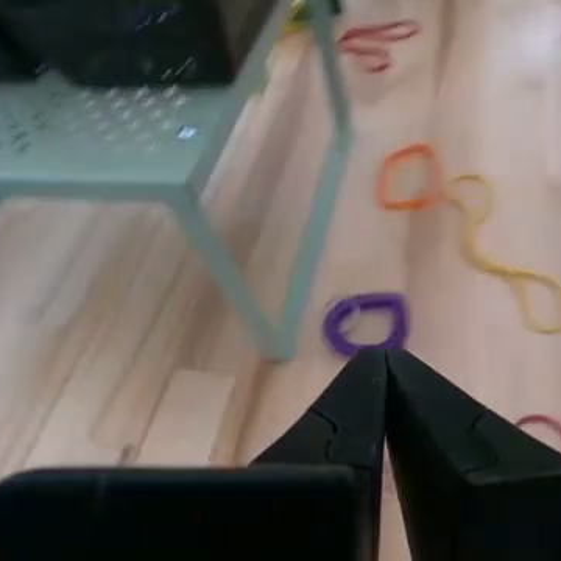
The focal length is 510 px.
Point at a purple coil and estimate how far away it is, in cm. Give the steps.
Pixel: (366, 324)
Edge pixels: (323, 331), (409, 314)
Size in the image = √((409 - 323)² + (331 - 314)²) = 88 px
Actual size ≈ 5.5 cm
Depth = focal length × actual size / size in the image = 510 × 5.5 / 88 = 31.9 cm
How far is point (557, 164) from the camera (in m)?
0.372
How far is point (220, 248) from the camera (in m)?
0.228
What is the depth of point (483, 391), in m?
0.281
